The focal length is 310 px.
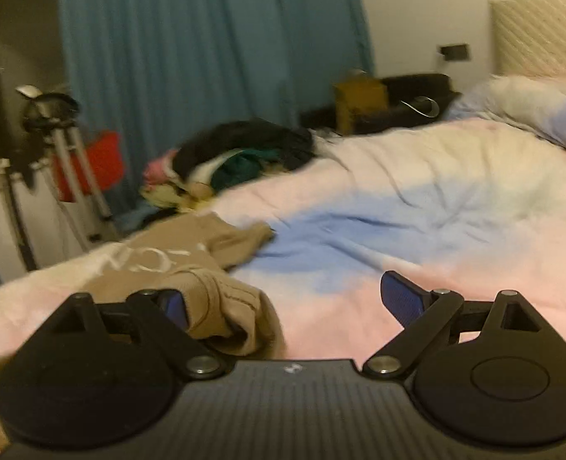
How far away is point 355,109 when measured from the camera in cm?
148.1

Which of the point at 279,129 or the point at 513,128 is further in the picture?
the point at 279,129

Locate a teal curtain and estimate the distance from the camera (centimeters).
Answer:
[206, 48], 132.1 centimeters

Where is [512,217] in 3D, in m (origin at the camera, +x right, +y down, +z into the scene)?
(0.311, -0.009, 0.338)

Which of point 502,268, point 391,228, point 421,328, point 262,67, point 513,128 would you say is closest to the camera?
point 421,328

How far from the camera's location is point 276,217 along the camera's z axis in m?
0.501

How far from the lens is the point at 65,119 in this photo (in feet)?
2.765

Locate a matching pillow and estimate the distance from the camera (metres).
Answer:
(539, 110), 0.524 metres

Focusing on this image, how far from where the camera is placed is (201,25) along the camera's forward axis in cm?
126.6

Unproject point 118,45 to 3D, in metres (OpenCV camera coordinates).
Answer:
(-0.811, -0.866, 1.148)

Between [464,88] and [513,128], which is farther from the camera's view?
[464,88]

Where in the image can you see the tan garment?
(189, 273)

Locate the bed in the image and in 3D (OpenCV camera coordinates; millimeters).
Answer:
(435,214), at (209, -18, 388)

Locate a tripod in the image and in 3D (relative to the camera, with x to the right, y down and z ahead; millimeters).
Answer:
(64, 168), at (-727, -182, 826)

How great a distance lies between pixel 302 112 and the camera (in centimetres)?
163.2

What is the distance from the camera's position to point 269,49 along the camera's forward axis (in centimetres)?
140.7

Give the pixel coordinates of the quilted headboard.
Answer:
(556, 35)

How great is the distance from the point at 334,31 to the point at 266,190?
4.922ft

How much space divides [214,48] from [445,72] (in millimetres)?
1211

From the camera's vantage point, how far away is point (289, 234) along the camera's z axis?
1.454ft

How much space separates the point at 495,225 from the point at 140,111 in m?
1.480

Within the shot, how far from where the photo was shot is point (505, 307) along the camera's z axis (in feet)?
0.236

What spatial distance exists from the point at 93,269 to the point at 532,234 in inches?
26.45
